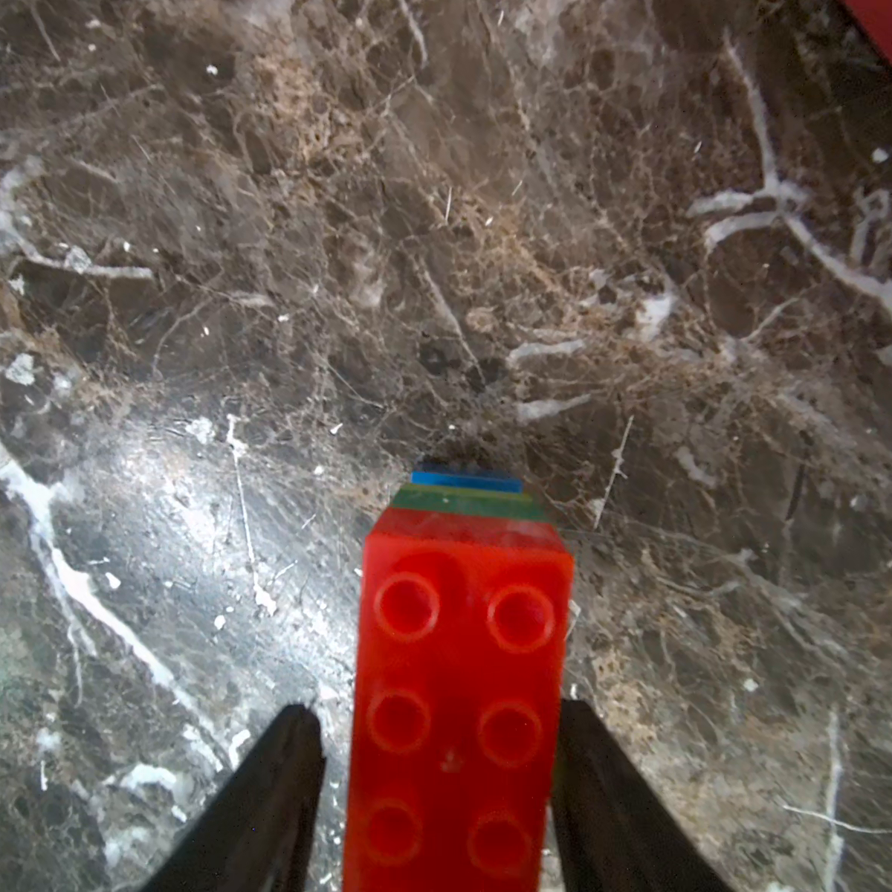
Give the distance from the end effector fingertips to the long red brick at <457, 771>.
Looks like 0.023 m.
